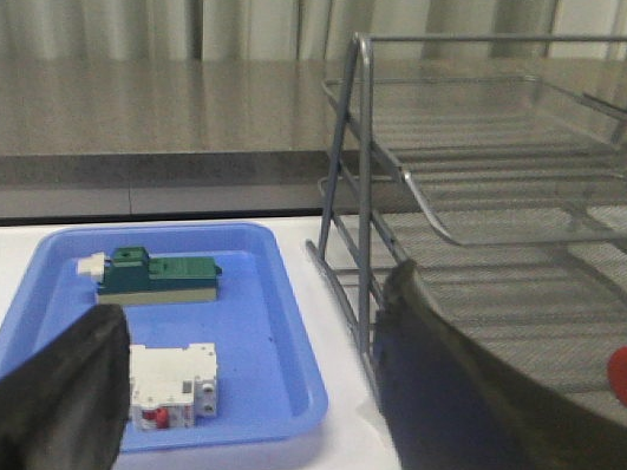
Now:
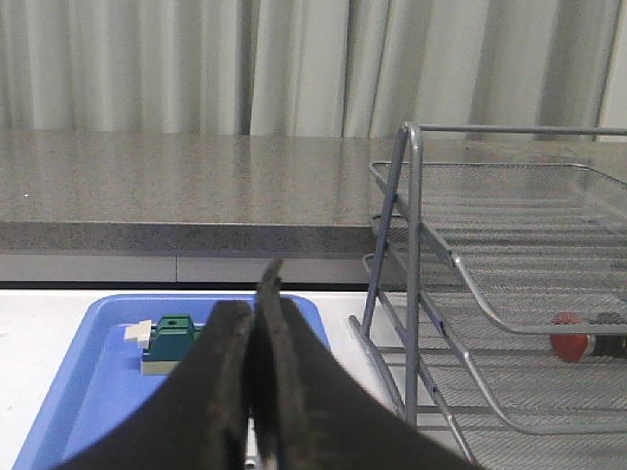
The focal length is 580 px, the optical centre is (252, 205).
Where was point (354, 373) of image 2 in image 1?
[309, 296]
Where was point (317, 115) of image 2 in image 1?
[271, 36]
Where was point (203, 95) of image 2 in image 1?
[151, 17]
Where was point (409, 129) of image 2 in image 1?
[359, 40]
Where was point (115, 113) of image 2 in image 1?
[57, 39]
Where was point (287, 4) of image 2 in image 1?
out of view
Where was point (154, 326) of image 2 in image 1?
[107, 259]
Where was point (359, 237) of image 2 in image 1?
[314, 162]
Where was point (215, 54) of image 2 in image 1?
out of view
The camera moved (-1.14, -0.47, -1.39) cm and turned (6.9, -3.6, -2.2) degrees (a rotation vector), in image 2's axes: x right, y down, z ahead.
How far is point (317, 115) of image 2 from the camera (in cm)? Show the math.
Same point in image 1: (271, 36)
Lens distortion: small
Without the rotation = (271, 36) rotated by (-6.9, 3.6, 2.2) degrees = (312, 111)
Parallax in x = 312 - 317 = -5 px, too small to triangulate
Depth by eye: about 116.8 cm
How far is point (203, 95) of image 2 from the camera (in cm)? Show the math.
Same point in image 1: (151, 17)
Lens distortion: small
Without the rotation = (151, 17) rotated by (-6.9, 3.6, 2.2) degrees = (196, 90)
Parallax in x = 196 - 203 = -7 px, too small to triangulate
Depth by eye: about 118.3 cm
